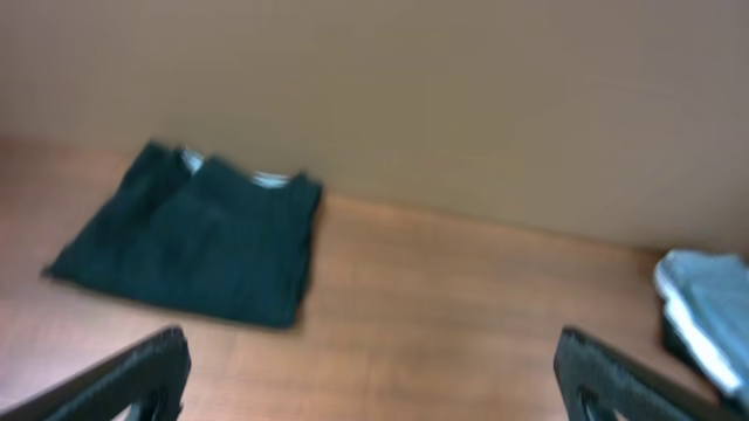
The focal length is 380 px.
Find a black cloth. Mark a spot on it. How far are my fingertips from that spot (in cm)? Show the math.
Where the fingertips would meet: pixel (371, 346), depth ≈ 9.5 cm
Black cloth: pixel (193, 244), depth ≈ 49.3 cm
Ahead = object depth − fingertip depth = 49.3 − 9.5 = 39.8 cm
Right of the fingertips ≈ -23.6 cm
Down from the fingertips ≈ 1.0 cm
Total distance = √(ahead² + right² + down²) = √(39.8² + (-23.6)² + 1.0²) = 46.3 cm
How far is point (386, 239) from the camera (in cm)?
62.4
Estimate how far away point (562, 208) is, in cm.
68.9
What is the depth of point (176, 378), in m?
0.090
